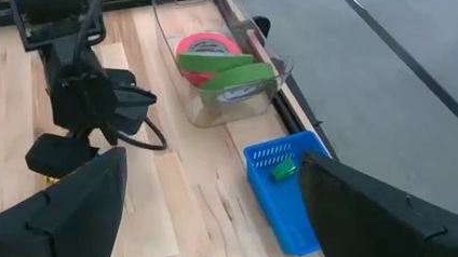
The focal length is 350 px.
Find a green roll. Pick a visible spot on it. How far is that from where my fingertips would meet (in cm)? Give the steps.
Where the fingertips would meet: at (215, 162), depth ≈ 10.9 cm
Green roll: at (196, 62), depth ≈ 53.2 cm
Forward = object depth - fingertip depth = 53.2 - 10.9 = 42.3 cm
Right of the fingertips ≈ 1.2 cm
Down from the fingertips ≈ -8.1 cm
Straight-line distance = √(forward² + right² + down²) = √(42.3² + 1.2² + (-8.1)²) = 43.1 cm
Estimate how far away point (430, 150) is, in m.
1.579
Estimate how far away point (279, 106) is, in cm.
59.9
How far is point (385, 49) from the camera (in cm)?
201.1
